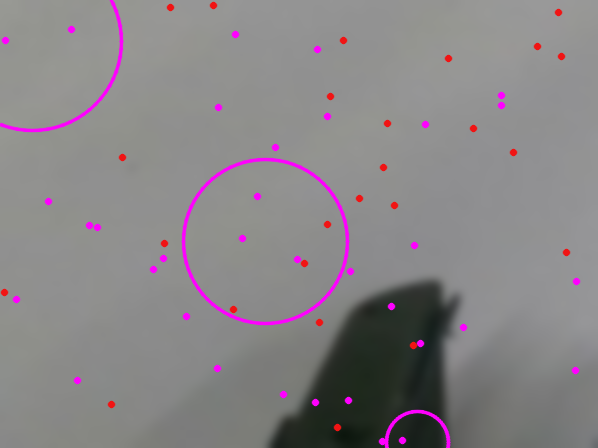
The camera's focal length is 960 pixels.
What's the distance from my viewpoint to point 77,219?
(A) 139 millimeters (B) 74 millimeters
A
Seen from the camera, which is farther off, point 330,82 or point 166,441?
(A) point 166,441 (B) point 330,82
B
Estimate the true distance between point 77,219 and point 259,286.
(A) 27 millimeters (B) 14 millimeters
A
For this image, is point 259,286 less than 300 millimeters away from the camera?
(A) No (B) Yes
B
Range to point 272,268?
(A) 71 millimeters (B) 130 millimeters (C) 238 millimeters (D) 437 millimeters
B
